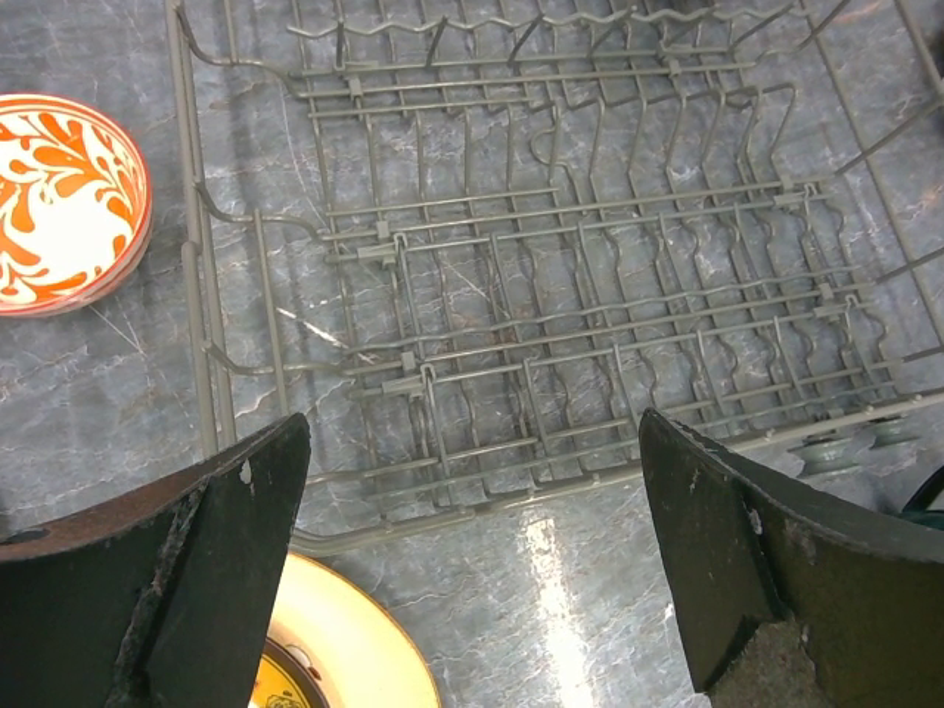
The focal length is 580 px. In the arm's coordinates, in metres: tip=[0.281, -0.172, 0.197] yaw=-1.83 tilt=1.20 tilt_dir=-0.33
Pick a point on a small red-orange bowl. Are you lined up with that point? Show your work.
Small red-orange bowl: pixel (74, 170)
Where the gripper would land if lowered straight down: (423, 488)
Offset right in the picture ≈ -0.197 m
Offset up in the picture ≈ 0.166 m
Picture right, in the arm's axes = (cos(yaw), sin(yaw)) = (cos(-1.83), sin(-1.83)) = (-0.256, -0.967)
Picture up, in the arm's axes = (-sin(yaw), cos(yaw)) = (0.967, -0.256)
Move = offset right * picture right + offset up * picture up = -0.197 * (-0.256, -0.967) + 0.166 * (0.967, -0.256) = (0.211, 0.148) m
Goal = tip + move = (0.281, -0.172) + (0.211, 0.148) = (0.492, -0.024) m
Distance to move = sqrt(0.211^2 + 0.148^2) = 0.258 m
Lined up (within 0.02 m)? 0.258 >= 0.02, so no
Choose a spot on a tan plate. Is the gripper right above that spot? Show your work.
Tan plate: pixel (342, 637)
Where the gripper would land if lowered straight down: (423, 488)
Offset right in the picture ≈ -0.038 m
Offset up in the picture ≈ -0.071 m
Picture right, in the arm's axes = (cos(yaw), sin(yaw)) = (cos(-1.83), sin(-1.83)) = (-0.256, -0.967)
Picture up, in the arm's axes = (-sin(yaw), cos(yaw)) = (0.967, -0.256)
Move = offset right * picture right + offset up * picture up = -0.038 * (-0.256, -0.967) + (-0.071) * (0.967, -0.256) = (-0.059, 0.055) m
Goal = tip + move = (0.281, -0.172) + (-0.059, 0.055) = (0.222, -0.117) m
Distance to move = sqrt((-0.059)^2 + 0.055^2) = 0.081 m
Lined up (within 0.02 m)? 0.081 >= 0.02, so no
